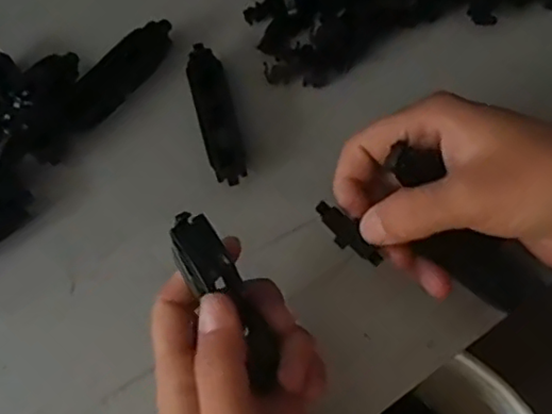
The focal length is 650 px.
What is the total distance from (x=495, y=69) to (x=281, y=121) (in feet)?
0.403

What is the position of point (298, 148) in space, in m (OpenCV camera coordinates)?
(0.012, -0.032, 0.351)

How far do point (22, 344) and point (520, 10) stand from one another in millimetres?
320

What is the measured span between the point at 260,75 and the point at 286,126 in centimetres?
3.4

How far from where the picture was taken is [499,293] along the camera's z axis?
28.0 centimetres

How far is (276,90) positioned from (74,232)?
133 mm

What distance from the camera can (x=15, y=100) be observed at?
328 millimetres

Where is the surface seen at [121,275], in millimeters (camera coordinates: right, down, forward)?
(-79, 35, 328)

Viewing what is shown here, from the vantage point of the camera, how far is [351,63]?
365 mm

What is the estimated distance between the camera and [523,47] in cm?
36.3

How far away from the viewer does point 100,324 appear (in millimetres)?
320

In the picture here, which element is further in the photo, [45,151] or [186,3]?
[186,3]

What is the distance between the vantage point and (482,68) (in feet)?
1.194

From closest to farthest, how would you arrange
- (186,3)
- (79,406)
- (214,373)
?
(214,373), (79,406), (186,3)

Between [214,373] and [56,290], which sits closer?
[214,373]

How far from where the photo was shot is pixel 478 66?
364 mm

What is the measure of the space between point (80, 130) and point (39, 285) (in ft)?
0.279

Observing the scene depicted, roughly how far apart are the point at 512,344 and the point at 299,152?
309mm

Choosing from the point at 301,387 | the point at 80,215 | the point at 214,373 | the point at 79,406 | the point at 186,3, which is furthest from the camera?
the point at 186,3

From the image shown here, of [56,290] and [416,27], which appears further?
[416,27]

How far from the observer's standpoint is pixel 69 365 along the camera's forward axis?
1.025ft

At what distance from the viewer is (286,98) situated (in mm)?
360

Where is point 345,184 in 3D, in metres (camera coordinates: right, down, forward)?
(0.030, -0.010, 0.284)
